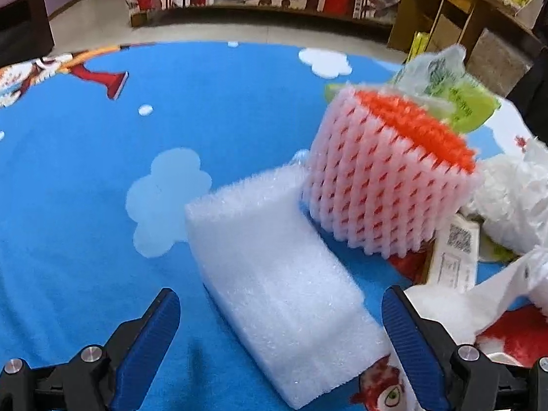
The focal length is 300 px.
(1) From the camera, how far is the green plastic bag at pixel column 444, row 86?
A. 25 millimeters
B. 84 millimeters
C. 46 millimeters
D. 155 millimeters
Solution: D
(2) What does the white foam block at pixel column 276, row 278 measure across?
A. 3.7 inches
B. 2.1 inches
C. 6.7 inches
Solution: B
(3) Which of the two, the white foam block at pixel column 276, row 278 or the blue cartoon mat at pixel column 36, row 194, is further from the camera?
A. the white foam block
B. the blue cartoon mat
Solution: B
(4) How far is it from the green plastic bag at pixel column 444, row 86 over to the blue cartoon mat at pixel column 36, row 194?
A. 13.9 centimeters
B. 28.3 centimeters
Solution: B
